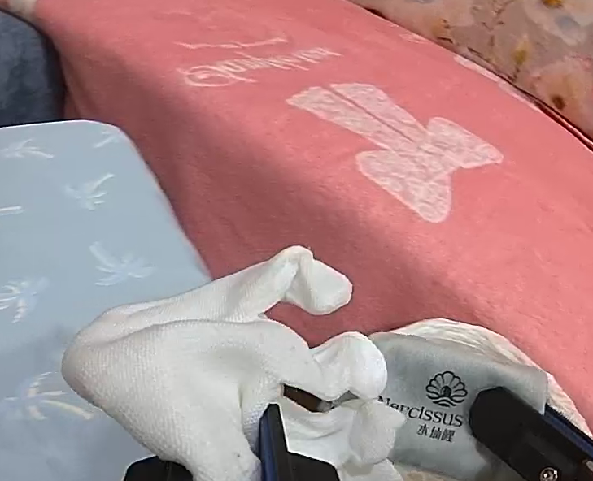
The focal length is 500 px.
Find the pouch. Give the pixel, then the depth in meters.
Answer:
(437, 412), 0.158 meters

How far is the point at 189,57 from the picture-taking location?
0.552 metres

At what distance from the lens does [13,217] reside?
0.351 meters

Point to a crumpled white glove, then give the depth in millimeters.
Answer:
(193, 363), 98 millimeters

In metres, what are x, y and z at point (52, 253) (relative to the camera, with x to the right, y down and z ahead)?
(-0.179, 0.007, 0.338)

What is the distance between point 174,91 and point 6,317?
1.054 ft

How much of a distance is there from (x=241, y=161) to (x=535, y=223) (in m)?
0.342

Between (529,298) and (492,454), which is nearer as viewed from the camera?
(492,454)

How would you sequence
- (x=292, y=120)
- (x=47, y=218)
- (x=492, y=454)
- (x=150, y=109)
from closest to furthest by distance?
1. (x=492, y=454)
2. (x=47, y=218)
3. (x=292, y=120)
4. (x=150, y=109)

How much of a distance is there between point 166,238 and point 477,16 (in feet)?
2.756

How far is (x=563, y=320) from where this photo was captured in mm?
427

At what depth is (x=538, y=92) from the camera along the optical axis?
91.1 centimetres

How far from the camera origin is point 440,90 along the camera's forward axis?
2.434ft

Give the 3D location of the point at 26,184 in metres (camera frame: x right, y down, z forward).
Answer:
(-0.229, -0.053, 0.383)

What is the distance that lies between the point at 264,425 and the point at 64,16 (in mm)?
694

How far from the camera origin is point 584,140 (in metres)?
0.882

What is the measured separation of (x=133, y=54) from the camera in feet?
1.801

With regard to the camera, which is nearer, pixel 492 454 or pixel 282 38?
pixel 492 454

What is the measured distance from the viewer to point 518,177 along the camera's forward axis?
2.006 feet
